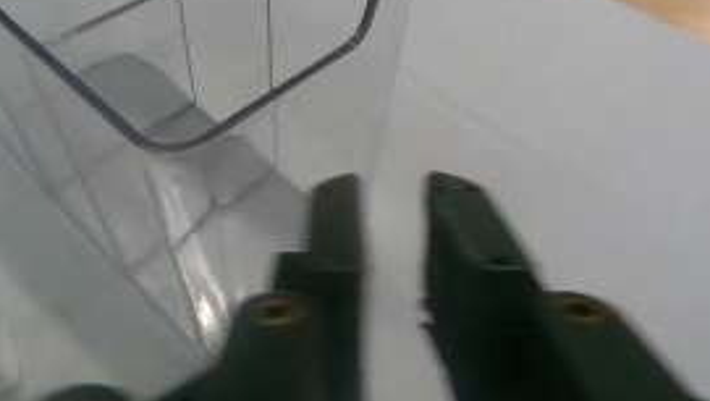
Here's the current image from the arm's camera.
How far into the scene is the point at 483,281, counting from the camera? Approx. 3.0 in
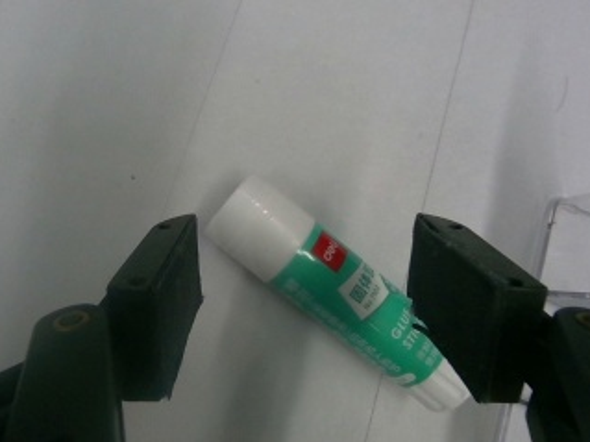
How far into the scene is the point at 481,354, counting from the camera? Approx. 2.9 in
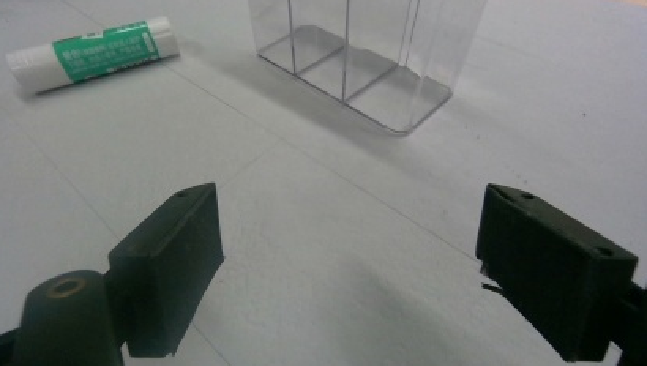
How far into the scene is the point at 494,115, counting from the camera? Approx. 8.1 in
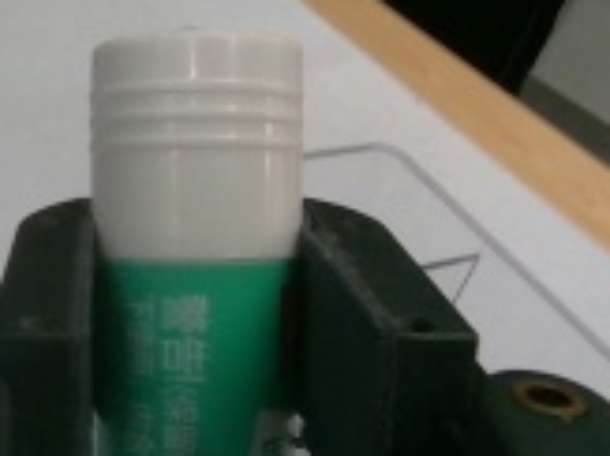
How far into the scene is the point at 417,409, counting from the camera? Approx. 3.1 in
